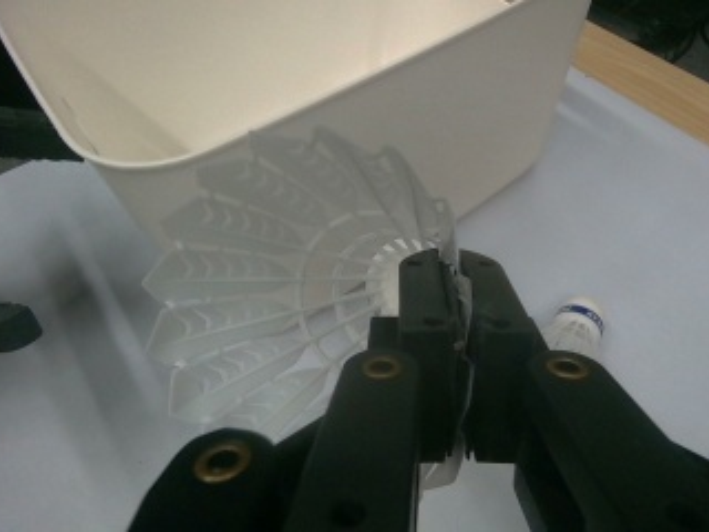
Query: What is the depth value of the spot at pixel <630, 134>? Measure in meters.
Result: 0.342 m
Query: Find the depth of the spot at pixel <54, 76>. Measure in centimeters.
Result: 25.3 cm
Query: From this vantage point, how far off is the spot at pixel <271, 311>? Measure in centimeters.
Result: 16.4 cm
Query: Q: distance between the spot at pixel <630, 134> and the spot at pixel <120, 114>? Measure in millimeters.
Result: 351 mm
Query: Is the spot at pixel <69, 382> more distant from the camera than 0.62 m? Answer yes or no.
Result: No
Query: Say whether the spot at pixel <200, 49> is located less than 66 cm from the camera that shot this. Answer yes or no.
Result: Yes
